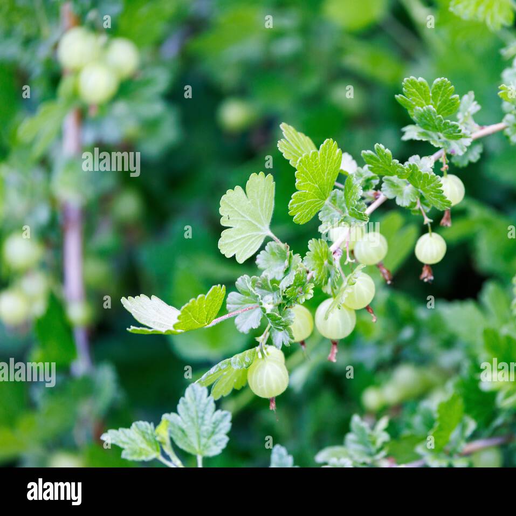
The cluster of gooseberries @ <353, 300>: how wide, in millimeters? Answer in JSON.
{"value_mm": 58}

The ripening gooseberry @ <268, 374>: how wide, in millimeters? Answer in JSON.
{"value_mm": 13}

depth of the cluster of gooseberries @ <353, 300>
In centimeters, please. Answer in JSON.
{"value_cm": 34}

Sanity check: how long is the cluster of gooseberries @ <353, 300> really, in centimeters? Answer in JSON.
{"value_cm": 10}

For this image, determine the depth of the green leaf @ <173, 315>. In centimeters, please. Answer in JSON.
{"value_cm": 33}

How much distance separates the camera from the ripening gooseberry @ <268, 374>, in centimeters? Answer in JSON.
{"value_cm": 33}

